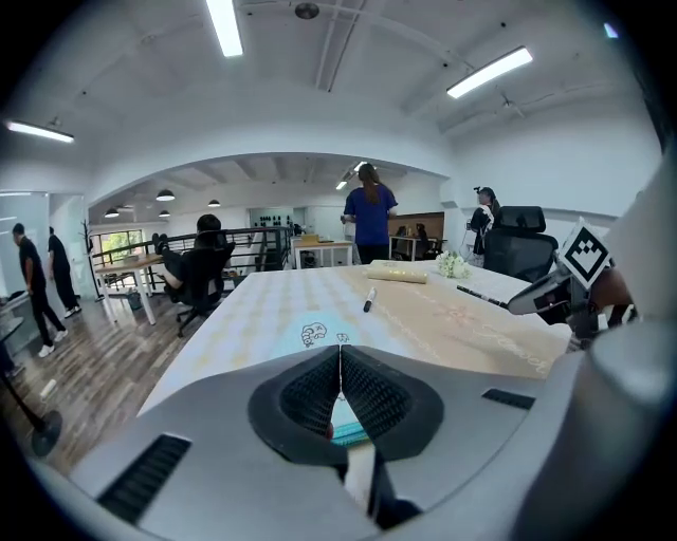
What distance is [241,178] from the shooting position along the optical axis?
13.598 feet

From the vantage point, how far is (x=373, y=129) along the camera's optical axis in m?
2.28

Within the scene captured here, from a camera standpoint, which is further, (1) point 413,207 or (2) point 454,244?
(1) point 413,207

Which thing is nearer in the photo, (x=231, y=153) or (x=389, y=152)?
(x=231, y=153)

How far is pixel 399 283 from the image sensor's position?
54.6cm

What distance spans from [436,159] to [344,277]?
373.3 centimetres

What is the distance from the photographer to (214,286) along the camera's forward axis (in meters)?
1.30

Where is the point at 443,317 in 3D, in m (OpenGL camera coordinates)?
(0.245, -0.112, -0.322)

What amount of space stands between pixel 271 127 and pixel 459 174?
12.421 ft

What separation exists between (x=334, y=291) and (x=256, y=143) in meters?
2.77

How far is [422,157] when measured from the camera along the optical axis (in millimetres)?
2594

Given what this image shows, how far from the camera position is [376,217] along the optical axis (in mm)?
1530

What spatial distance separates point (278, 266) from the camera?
2604mm

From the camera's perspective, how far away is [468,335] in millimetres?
252

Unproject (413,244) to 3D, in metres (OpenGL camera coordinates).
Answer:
(1.900, 0.624, -3.793)

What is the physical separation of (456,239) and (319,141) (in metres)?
3.36

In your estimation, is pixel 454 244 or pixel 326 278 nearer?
pixel 326 278
